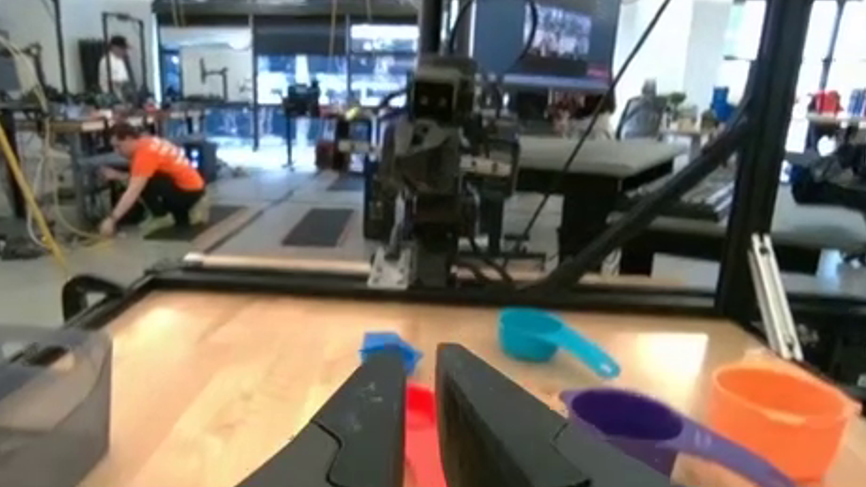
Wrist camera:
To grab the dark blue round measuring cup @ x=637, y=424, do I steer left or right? Right.
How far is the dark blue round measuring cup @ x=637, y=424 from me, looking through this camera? 43.5 cm.
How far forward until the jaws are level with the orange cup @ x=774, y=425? 25.4 cm.
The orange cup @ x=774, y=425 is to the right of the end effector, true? Yes.
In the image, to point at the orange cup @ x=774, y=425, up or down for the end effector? Down.
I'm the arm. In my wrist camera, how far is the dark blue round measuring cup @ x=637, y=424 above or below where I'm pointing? 19.5 cm down.
